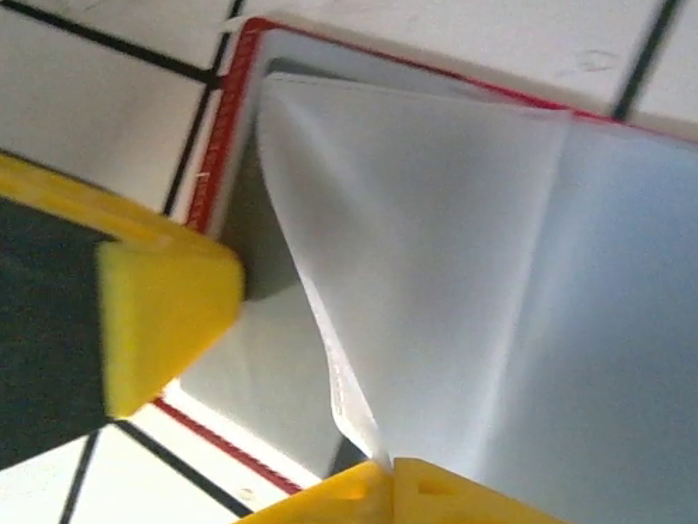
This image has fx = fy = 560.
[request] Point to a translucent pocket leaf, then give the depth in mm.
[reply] x=463, y=257, 113 millimetres
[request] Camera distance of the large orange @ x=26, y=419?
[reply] can't see any large orange
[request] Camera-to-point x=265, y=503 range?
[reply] 139 millimetres
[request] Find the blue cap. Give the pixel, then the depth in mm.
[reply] not in the image
